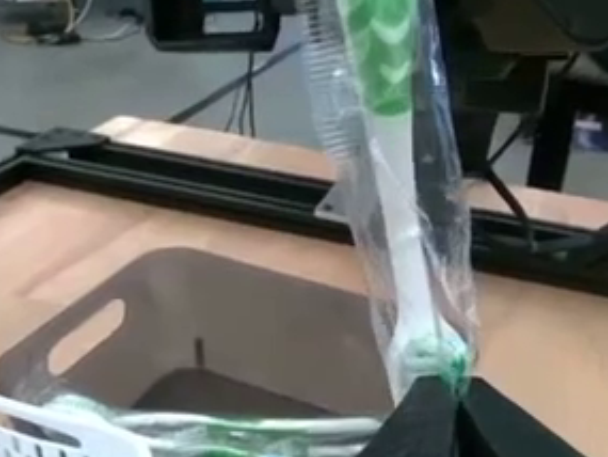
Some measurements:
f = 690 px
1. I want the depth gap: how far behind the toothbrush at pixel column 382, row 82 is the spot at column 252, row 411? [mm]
Looks like 290 millimeters.
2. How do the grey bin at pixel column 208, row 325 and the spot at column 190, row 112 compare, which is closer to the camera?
Pretty sure it's the grey bin at pixel column 208, row 325.
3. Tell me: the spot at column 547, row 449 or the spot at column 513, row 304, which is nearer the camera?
Closer: the spot at column 547, row 449
